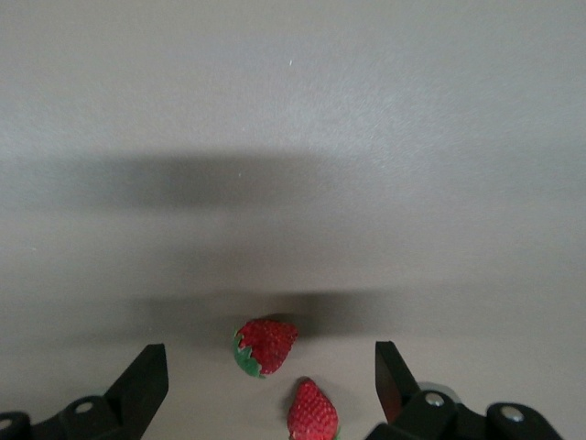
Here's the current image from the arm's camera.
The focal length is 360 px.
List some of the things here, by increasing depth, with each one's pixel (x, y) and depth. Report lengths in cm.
red strawberry: [261, 346]; 19.9 cm
red strawberry: [311, 416]; 21.1 cm

